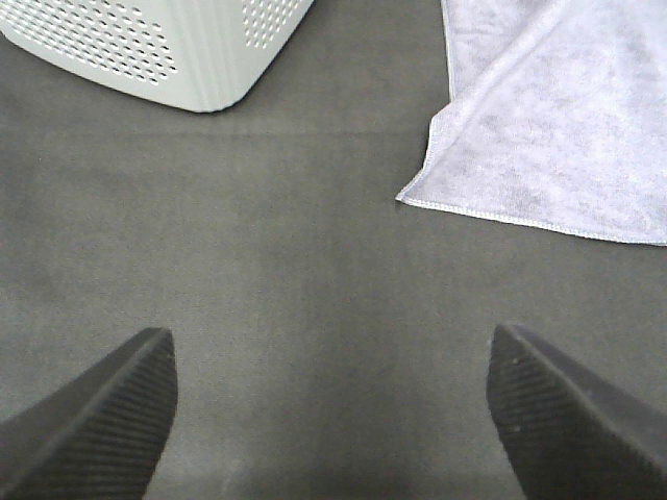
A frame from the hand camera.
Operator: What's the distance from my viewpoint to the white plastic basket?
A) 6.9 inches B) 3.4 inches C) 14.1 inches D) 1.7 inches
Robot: C) 14.1 inches
